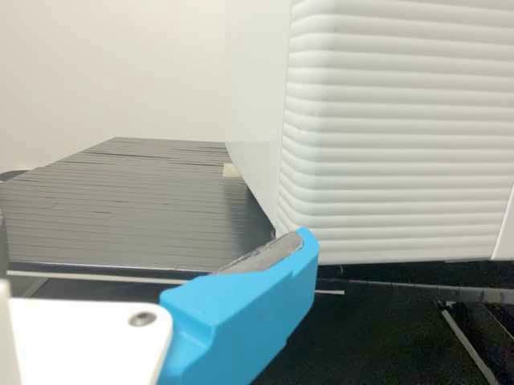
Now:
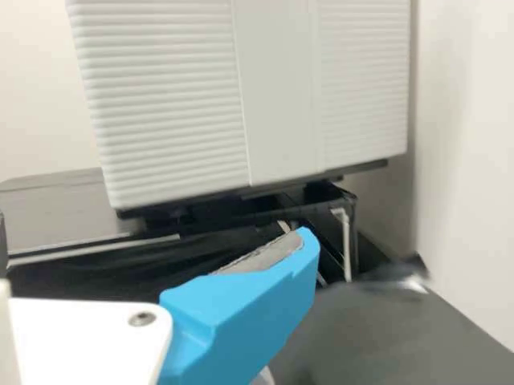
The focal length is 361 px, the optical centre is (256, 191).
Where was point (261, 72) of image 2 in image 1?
out of view
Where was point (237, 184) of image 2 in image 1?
[474, 255]
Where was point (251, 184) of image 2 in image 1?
[493, 258]
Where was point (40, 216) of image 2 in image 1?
[156, 207]
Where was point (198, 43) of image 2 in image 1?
[500, 31]
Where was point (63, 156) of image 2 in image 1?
[167, 122]
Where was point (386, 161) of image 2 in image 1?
out of view
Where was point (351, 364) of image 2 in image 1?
out of view
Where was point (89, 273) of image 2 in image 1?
hidden
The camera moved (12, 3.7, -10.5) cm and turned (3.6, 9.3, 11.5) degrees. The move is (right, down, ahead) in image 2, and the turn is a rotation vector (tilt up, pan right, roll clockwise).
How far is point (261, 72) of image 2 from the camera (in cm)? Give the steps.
In image 1: out of view, so can't triangulate
Depth ≈ 32.8 cm
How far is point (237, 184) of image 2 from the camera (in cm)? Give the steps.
In image 1: (474, 255)
Lens distortion: small
Without the rotation = (474, 255) rotated by (-3.6, -9.3, -11.5) degrees = (412, 236)
Disparity in x = 412 - 237 = 175 px
Pixels from centre = 412 - 256 = 156 px
Depth = (focal length * move right - pixels from centre * move ahead) / disparity = (361 * 12 - 156 * (-10.5)) / 175 = (4332 - (-1638)) / 175 = 5970 / 175 = 34.1 cm
